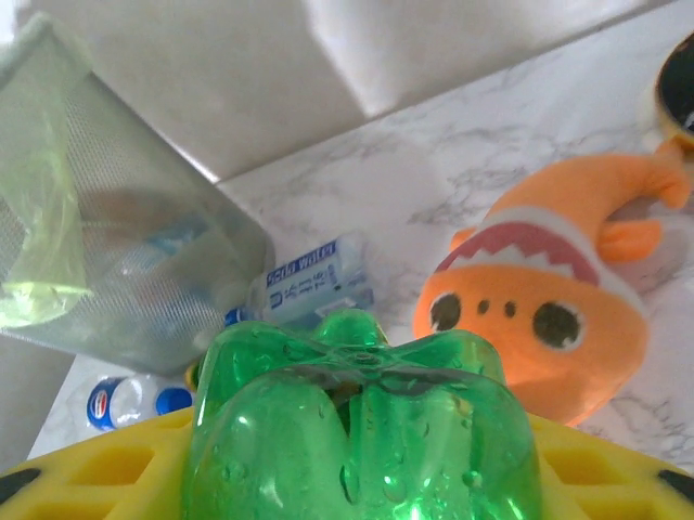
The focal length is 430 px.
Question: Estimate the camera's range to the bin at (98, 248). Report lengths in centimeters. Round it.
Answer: 31 centimeters

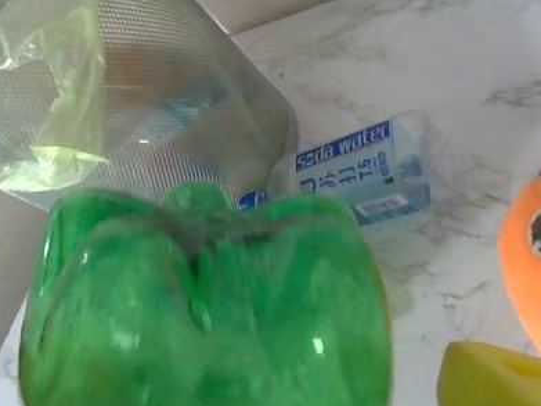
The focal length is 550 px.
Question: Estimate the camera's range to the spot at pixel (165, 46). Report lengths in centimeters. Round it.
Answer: 37 centimeters

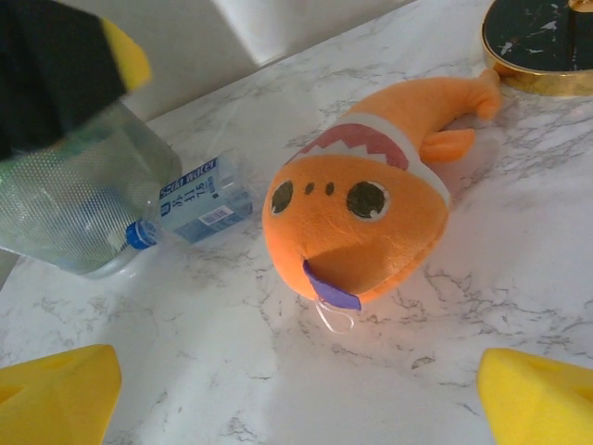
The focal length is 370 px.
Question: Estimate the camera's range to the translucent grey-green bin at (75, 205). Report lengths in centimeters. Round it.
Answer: 36 centimeters

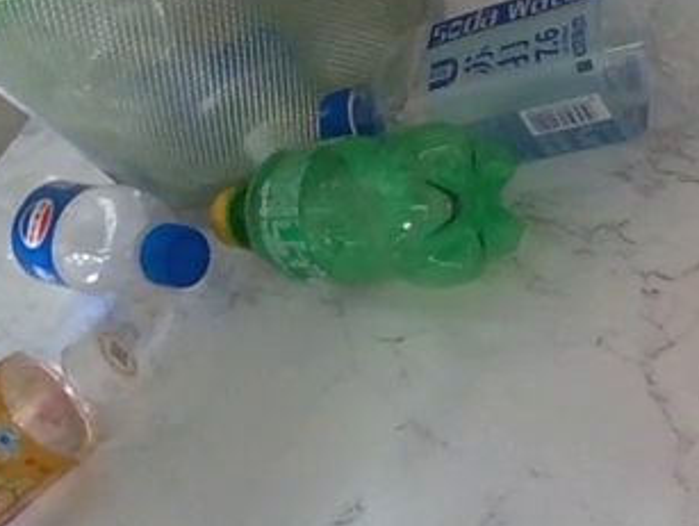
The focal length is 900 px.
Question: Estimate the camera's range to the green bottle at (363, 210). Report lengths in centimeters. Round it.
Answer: 33 centimeters

